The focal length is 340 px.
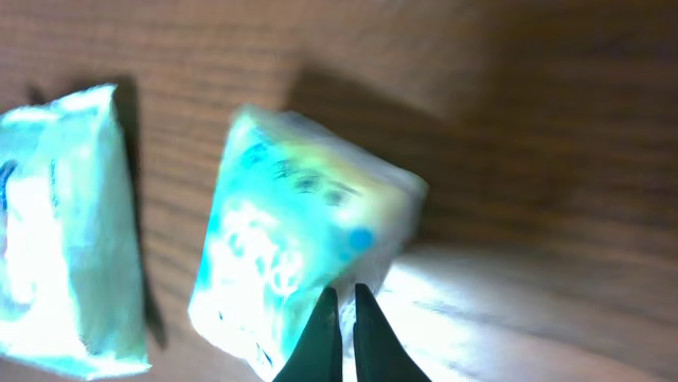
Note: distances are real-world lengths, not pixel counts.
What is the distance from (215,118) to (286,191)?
0.171ft

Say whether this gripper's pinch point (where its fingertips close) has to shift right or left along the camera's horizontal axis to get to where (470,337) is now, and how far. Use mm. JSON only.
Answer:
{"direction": "right", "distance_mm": 42}

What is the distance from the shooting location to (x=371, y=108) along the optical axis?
0.339 ft

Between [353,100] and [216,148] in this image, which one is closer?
[353,100]

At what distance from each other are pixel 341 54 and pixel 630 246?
93 millimetres

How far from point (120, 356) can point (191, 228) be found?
2.58 inches

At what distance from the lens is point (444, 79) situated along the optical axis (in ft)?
0.31

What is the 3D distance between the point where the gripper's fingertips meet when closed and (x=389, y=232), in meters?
0.03

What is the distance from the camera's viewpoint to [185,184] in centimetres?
13.8

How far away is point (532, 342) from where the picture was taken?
100mm

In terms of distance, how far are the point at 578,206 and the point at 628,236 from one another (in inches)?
0.52

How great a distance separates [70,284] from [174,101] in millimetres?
82

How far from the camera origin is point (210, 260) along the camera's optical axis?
10.5cm

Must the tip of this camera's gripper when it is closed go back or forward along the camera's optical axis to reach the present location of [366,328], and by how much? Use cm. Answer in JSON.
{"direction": "back", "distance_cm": 2.6}

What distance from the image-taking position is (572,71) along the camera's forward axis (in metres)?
0.08

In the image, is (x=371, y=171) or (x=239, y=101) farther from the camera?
(x=239, y=101)

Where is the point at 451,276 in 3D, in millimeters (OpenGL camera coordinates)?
(35, -27, -105)

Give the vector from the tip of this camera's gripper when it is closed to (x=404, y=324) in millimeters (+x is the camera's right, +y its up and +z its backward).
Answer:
(23, -10, -19)

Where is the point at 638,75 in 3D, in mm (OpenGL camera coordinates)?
(70, 26, -78)

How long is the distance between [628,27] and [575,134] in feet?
0.08

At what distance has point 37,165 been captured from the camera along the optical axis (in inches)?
4.93

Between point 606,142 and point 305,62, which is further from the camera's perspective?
point 305,62

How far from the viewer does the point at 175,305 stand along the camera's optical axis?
0.16 m

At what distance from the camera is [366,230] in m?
0.09

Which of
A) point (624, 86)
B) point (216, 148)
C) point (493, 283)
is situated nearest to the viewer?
point (624, 86)

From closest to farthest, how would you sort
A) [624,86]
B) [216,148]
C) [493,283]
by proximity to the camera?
[624,86] < [493,283] < [216,148]

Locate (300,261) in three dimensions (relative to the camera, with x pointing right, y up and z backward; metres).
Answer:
(-0.009, -0.019, -0.091)
